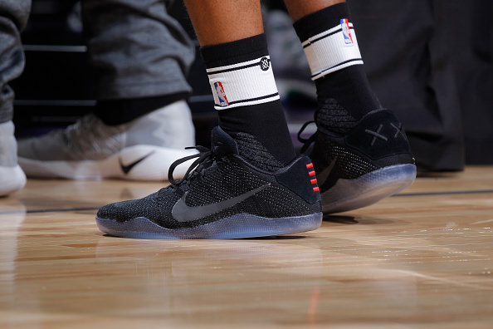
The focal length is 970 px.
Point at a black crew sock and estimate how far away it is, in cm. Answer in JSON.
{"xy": [249, 100], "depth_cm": 122.5}
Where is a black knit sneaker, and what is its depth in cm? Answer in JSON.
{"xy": [221, 200], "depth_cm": 123.8}
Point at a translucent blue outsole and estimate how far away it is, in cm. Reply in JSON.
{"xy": [213, 228], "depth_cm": 123.8}
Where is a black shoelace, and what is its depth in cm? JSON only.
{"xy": [196, 165], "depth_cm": 129.8}
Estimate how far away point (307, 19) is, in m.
1.373
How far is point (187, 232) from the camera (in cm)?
124.5
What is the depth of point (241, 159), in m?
1.228
